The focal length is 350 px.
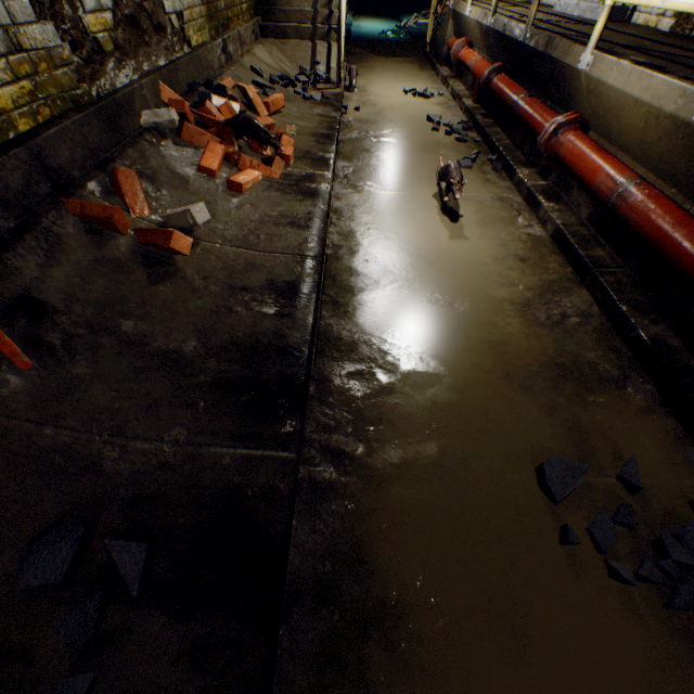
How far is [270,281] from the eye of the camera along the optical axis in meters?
1.91

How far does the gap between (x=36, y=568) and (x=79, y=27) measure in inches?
110

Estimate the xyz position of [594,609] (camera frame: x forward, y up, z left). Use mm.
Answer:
(1079, -818, -771)

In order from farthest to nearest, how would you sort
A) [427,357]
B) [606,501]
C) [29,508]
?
1. [427,357]
2. [606,501]
3. [29,508]

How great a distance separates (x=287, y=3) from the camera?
5566 millimetres

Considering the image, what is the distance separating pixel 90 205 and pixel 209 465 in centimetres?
148

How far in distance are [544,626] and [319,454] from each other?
2.91ft

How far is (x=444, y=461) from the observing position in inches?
54.7

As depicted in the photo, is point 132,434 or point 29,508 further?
point 132,434

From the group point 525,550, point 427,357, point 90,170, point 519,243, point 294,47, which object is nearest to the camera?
point 525,550

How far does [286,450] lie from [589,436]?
1.28 m

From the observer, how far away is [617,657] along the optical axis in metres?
1.00

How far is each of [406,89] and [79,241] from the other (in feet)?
18.4

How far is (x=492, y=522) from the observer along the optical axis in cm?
124

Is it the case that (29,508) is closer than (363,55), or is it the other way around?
(29,508)

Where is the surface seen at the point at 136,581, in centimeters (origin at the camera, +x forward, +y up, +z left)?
(90, -61, 55)

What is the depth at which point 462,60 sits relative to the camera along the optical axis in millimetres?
5090

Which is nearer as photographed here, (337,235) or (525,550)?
(525,550)

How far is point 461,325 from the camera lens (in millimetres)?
1922

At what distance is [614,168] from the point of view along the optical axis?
2145 mm

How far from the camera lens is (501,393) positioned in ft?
5.33

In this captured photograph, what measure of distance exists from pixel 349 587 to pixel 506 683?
0.49 meters

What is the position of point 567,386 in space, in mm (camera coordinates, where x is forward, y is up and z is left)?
(1662, -190, -1057)
